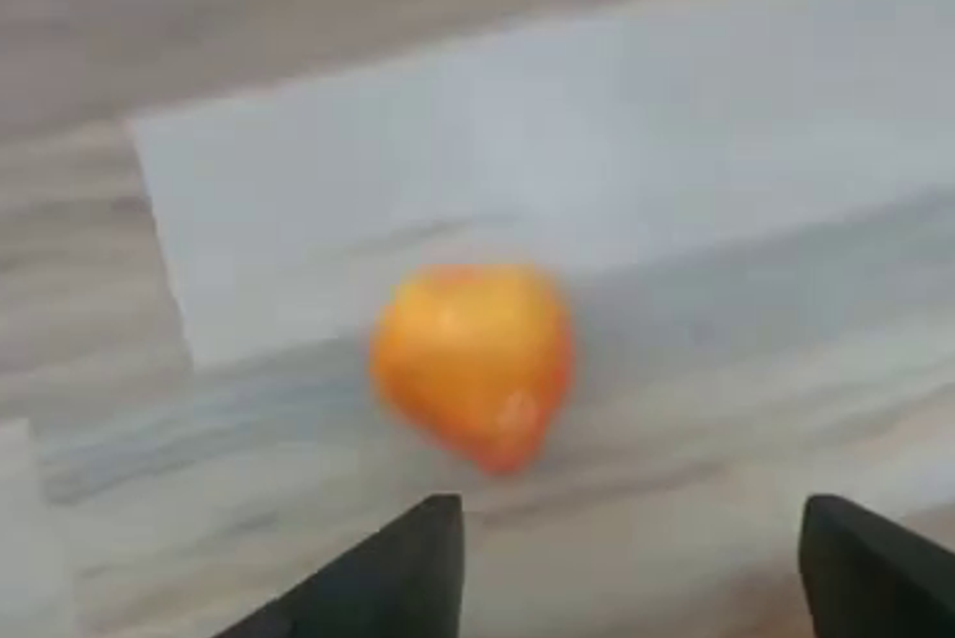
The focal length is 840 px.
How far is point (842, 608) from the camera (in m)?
0.09
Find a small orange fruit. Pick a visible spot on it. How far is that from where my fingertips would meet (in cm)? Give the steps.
Where the fingertips would meet: pixel (648, 531), depth ≈ 11.0 cm
Small orange fruit: pixel (471, 347), depth ≈ 12.2 cm
Ahead = object depth − fingertip depth = 12.2 − 11.0 = 1.2 cm
Right of the fingertips ≈ -2.5 cm
Down from the fingertips ≈ -2.5 cm
Distance = √(ahead² + right² + down²) = √(1.2² + (-2.5)² + (-2.5)²) = 3.7 cm
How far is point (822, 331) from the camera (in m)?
0.15
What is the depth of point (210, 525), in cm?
14.3
